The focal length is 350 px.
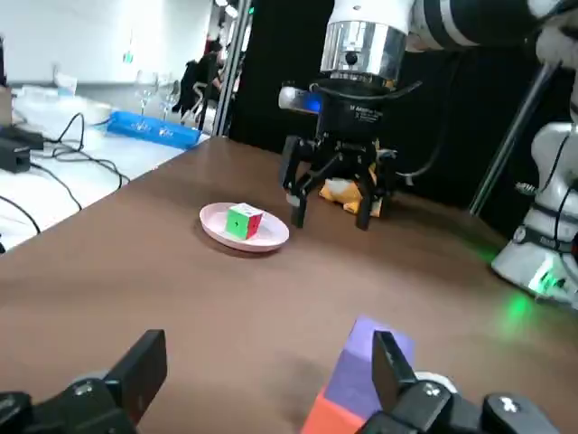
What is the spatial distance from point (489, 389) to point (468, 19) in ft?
1.61

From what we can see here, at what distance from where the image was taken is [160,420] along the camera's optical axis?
321 millimetres

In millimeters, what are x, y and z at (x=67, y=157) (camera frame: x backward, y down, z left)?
(-822, -152, 528)

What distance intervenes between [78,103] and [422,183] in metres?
1.29

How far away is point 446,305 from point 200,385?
51.2 cm

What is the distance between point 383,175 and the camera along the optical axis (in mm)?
487

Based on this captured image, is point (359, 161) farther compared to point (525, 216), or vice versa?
point (525, 216)

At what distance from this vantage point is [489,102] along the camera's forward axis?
1.36m

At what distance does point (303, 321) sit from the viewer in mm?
511

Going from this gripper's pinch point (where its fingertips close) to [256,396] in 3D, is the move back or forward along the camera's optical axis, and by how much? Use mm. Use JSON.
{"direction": "forward", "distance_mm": 217}

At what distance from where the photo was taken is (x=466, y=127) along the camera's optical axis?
1403mm

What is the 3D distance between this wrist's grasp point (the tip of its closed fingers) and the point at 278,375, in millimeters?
282

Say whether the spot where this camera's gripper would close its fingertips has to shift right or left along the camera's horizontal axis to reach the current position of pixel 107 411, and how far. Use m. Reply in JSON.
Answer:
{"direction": "left", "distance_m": 0.034}

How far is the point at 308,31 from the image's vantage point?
1.30 metres

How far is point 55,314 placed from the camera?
398mm

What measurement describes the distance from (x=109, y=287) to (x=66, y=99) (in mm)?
801

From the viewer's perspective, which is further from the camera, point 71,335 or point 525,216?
point 525,216

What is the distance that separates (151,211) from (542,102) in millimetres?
1433

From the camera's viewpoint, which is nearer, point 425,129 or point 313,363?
point 313,363

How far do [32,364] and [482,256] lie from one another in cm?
106.8

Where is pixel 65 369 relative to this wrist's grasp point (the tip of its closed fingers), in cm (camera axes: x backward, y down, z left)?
(-18.3, 9.3, 21.2)

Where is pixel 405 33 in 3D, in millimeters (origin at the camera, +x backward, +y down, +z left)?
(-429, -233, -142)

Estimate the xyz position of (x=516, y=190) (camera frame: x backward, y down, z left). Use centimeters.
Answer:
(-132.2, -12.1, -85.8)

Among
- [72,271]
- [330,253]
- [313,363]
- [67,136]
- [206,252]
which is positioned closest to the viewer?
[313,363]

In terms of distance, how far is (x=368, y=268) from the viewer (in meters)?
0.73

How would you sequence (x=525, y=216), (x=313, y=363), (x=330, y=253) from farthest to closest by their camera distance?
1. (x=525, y=216)
2. (x=330, y=253)
3. (x=313, y=363)

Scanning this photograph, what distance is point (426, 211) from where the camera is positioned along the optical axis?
1327 millimetres
